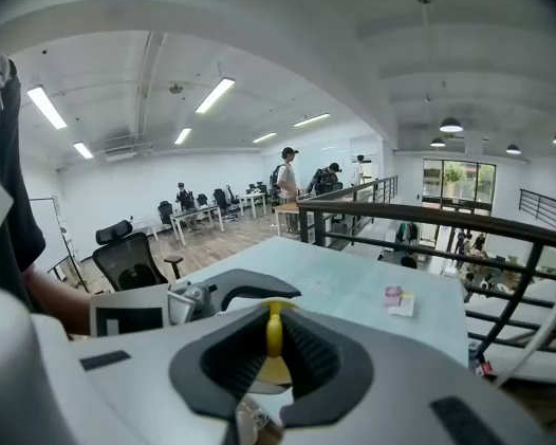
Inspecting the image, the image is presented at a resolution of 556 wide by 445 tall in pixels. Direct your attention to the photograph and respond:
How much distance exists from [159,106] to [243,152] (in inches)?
148.77

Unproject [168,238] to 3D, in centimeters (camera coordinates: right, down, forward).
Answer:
(-327.8, 45.1, 421.3)

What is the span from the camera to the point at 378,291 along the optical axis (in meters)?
0.531

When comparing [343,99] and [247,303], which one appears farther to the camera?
[343,99]

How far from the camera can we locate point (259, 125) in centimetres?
552.6

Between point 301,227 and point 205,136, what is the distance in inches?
220.95

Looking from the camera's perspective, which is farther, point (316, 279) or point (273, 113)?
point (273, 113)

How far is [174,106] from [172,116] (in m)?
0.532

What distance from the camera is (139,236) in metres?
1.198

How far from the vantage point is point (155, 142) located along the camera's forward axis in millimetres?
4035

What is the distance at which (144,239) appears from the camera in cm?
122.8

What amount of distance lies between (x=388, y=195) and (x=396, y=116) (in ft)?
9.147

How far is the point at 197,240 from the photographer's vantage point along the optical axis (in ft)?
12.352

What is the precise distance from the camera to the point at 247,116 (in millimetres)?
4692

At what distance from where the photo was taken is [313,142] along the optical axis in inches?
203.50

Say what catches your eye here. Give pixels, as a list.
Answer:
- dark railing [456,221]

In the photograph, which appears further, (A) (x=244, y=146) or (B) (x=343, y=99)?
(A) (x=244, y=146)

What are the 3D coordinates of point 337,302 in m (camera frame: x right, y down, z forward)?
(0.219, 0.292, 0.521)
